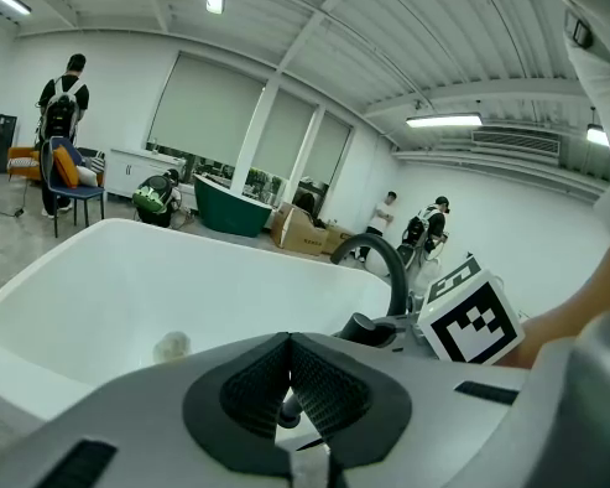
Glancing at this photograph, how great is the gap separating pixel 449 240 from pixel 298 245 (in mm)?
2697

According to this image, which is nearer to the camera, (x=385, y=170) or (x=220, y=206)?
(x=220, y=206)

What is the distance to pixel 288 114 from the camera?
112.68 inches

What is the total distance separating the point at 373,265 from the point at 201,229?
298.2cm

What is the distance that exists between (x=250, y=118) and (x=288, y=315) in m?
3.097

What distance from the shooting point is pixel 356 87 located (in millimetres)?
2478

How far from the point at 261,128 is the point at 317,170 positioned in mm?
1294

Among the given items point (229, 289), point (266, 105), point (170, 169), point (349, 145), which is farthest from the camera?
point (349, 145)

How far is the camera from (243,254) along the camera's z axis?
31.51 inches

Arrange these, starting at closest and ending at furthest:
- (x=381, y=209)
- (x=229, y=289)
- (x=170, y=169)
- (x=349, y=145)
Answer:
(x=229, y=289), (x=170, y=169), (x=349, y=145), (x=381, y=209)

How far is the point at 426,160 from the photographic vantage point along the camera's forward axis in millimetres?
3358

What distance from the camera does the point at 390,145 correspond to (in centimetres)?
373.9

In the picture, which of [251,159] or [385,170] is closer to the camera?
[251,159]

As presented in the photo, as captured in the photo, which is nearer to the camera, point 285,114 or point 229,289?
point 229,289

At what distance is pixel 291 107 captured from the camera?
282.5 centimetres

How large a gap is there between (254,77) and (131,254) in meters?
3.331

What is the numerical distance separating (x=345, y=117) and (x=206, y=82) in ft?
8.248

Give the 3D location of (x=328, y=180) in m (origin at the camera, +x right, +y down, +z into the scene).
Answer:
(0.483, -1.278, 3.645)

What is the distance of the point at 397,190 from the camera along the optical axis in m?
4.061

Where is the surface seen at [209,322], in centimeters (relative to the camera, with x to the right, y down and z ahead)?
(-43.3, 36.6, 75.6)

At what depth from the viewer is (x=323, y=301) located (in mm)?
1056

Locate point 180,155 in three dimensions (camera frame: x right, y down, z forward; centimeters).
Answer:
(-197.7, -143.8, 244.2)

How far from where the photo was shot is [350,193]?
3.797 meters
